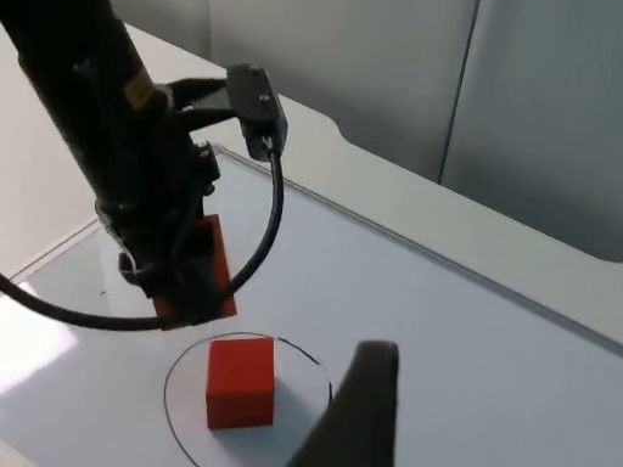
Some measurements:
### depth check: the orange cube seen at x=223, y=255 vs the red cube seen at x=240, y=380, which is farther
the red cube

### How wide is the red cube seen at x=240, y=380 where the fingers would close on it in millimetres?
49 millimeters

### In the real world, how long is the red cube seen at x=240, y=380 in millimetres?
69 millimeters

